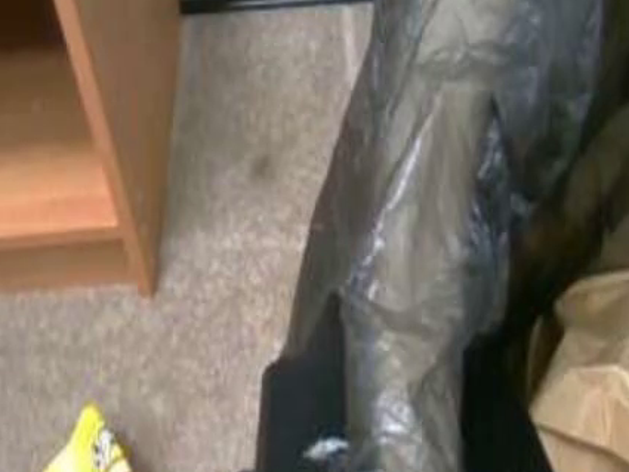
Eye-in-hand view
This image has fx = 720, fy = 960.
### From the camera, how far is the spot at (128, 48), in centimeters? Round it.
roughly 62 centimeters

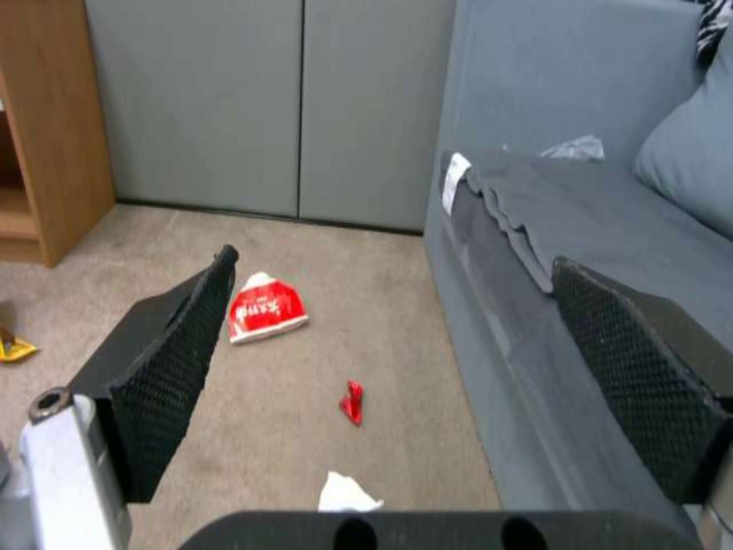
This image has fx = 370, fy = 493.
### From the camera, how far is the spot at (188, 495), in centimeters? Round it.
roughly 52 centimeters

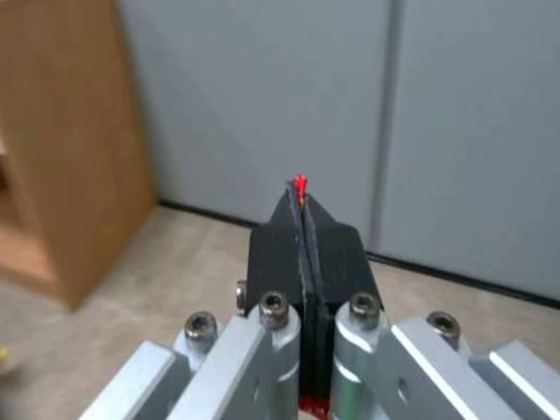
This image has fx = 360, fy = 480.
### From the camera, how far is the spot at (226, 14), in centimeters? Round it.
roughly 66 centimeters

